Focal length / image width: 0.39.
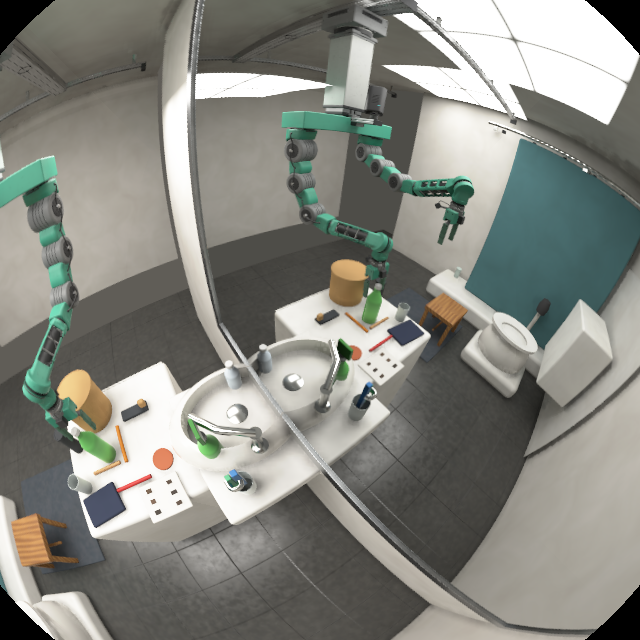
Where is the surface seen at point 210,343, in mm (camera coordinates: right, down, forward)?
(-995, 214, 2124)

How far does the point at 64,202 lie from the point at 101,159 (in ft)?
2.183

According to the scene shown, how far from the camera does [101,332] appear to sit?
2.016m

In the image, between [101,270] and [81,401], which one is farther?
[101,270]

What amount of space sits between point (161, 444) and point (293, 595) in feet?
3.984

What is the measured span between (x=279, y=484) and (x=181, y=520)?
1.869ft

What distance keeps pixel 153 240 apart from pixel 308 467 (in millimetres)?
3363

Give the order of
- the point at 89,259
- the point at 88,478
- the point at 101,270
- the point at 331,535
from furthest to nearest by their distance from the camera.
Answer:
1. the point at 101,270
2. the point at 89,259
3. the point at 331,535
4. the point at 88,478

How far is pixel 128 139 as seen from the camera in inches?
67.26

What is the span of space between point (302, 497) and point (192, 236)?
1.658 meters

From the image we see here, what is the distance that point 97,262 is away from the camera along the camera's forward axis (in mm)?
2287

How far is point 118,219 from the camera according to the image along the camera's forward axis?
7.265 feet

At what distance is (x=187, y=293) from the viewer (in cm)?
259.7

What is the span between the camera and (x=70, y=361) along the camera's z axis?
1.673 meters

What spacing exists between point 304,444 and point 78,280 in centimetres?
360.5

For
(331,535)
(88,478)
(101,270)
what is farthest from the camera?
(101,270)

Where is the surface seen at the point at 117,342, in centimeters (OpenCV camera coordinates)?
(-206.5, 22.9, 196.4)

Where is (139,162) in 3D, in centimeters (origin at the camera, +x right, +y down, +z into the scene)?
(-211.9, -184.9, 198.5)

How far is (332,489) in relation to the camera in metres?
0.912

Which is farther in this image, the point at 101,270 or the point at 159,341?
the point at 101,270

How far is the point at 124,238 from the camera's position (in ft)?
7.907

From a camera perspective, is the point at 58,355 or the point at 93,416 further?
the point at 58,355

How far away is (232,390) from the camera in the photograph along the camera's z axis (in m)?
0.828
